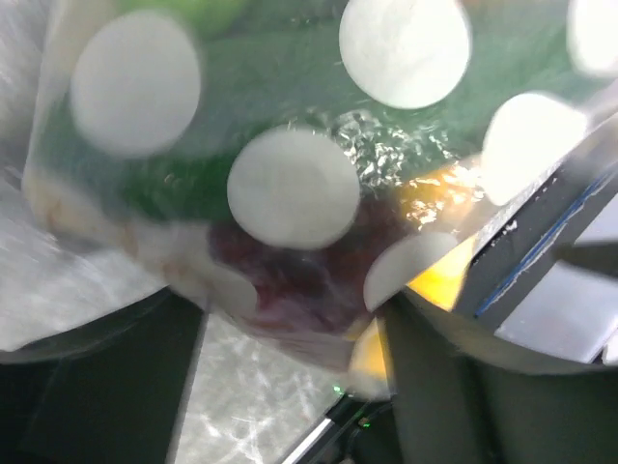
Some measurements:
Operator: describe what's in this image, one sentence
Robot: A close-up, partly blurred view of a shiny clear plastic package with white dots and green, dark red and yellow-orange colors showing, above two dark gripper fingers and a grey surface.
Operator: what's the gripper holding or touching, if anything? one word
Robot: Package
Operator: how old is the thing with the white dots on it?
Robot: Can't tell its age from the photo.
